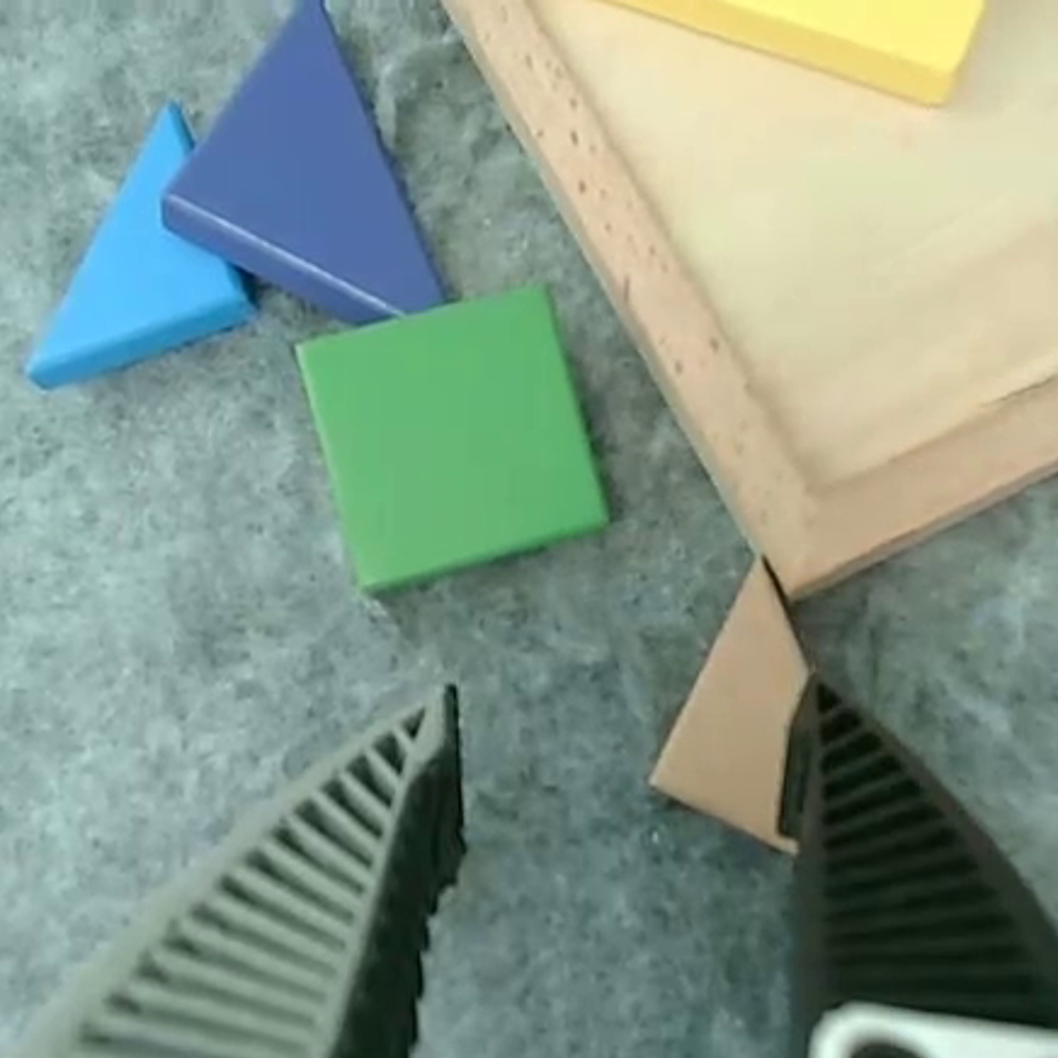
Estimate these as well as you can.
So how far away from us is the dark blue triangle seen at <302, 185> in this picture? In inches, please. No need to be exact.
6
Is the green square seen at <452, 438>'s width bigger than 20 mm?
Yes.
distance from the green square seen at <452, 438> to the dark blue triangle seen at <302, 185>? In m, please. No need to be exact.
0.04
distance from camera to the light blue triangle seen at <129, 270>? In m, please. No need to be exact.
0.15
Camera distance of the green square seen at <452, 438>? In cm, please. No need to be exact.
13
